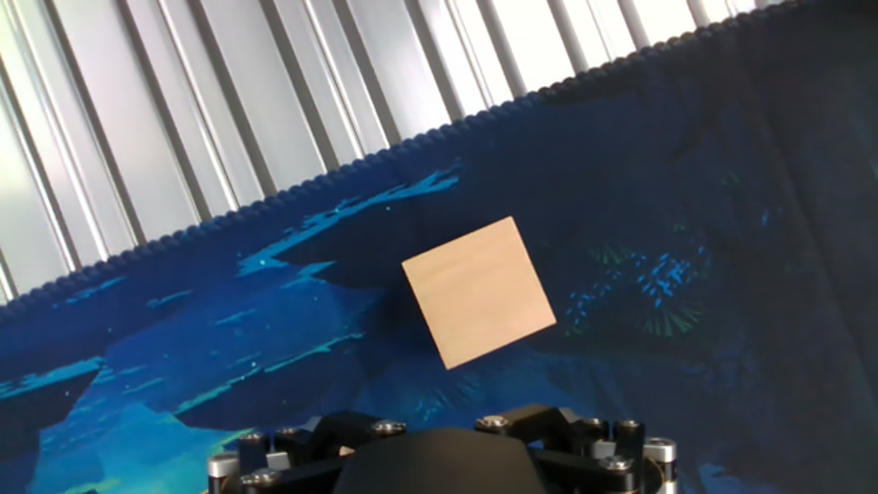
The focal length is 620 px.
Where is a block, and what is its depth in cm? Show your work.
Location: (483, 302)
Endpoints: (424, 316), (533, 269)
Apparent span = √((533 − 424)² + (316 − 269)²) = 119 px
Actual span ≈ 6.0 cm
Depth = focal length × actual span / apparent span = 620 × 6.0 / 119 = 31.3 cm
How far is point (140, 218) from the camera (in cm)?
36.5
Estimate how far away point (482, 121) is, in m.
0.373
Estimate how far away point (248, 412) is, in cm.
36.5
